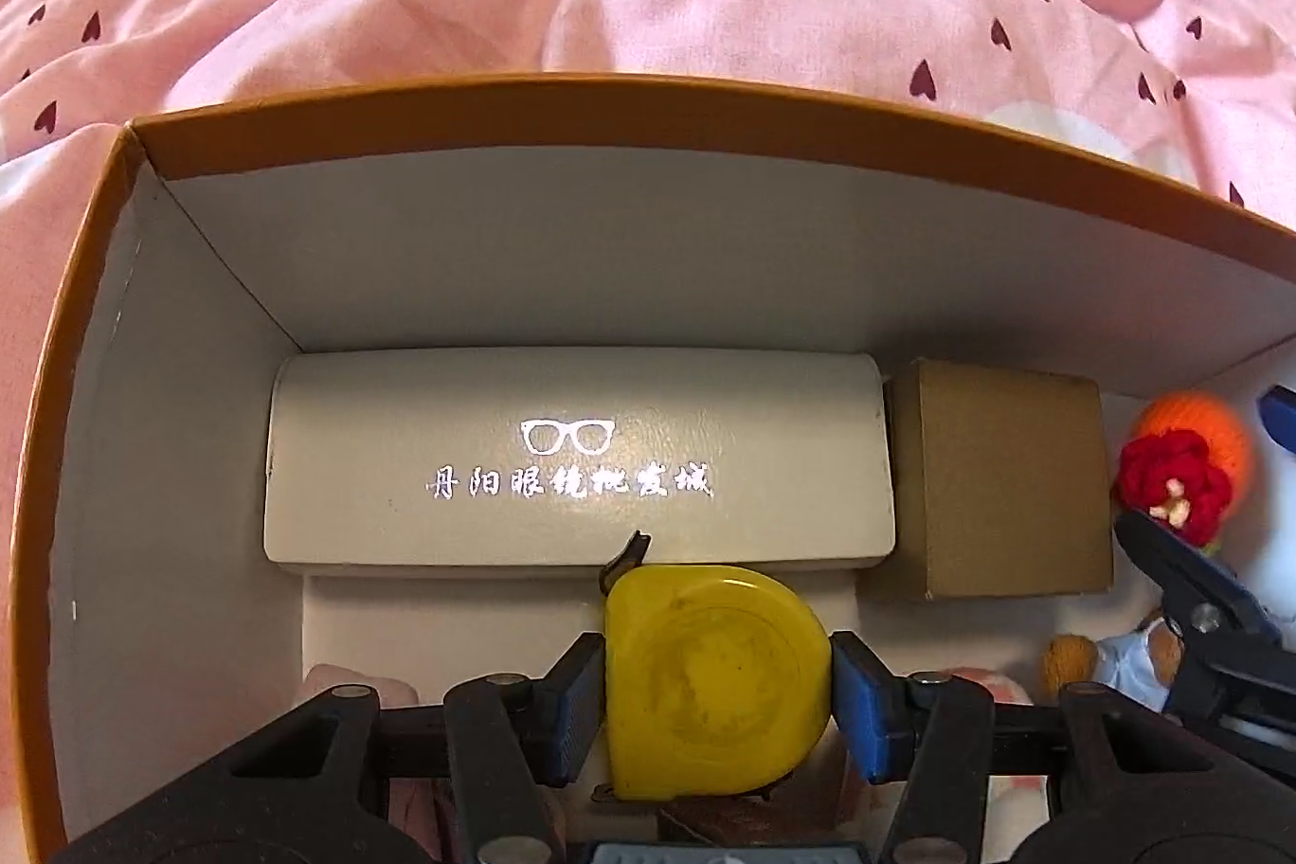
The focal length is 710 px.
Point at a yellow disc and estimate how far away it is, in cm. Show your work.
Location: (719, 661)
Opposite edges: (606, 683), (828, 681)
Size in pixels = √((828 − 606)² + (683 − 681)²) = 222 px
Real size ≈ 4.2 cm
Distance from the camera = focal length × real size ÷ size in pixels = 710 × 4.2 ÷ 222 = 13.4 cm
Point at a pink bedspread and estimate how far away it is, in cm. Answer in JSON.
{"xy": [1129, 3], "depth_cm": 28.0}
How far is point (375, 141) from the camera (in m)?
0.104
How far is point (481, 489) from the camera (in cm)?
16.6
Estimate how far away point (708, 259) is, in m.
0.157
